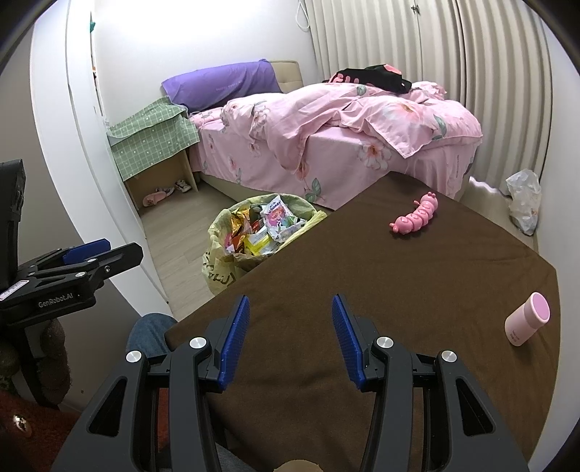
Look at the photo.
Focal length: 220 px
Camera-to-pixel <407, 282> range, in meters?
about 0.275 meters
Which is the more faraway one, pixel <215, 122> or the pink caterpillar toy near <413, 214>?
pixel <215, 122>
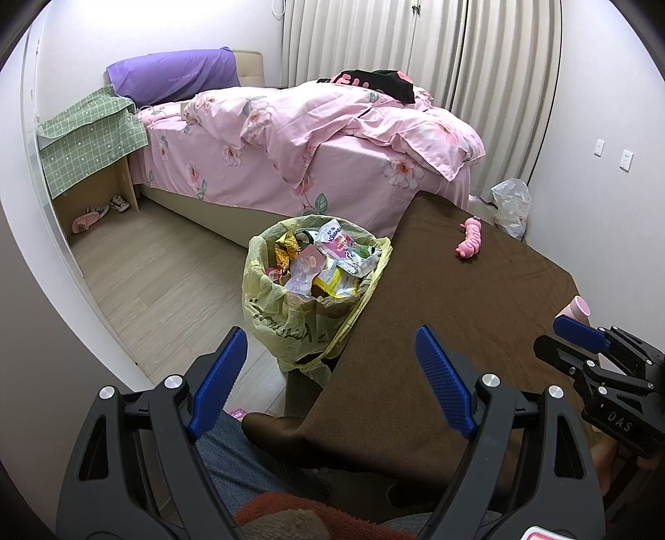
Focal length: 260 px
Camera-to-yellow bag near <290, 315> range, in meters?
about 0.313 meters
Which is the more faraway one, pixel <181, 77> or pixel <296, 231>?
pixel <181, 77>
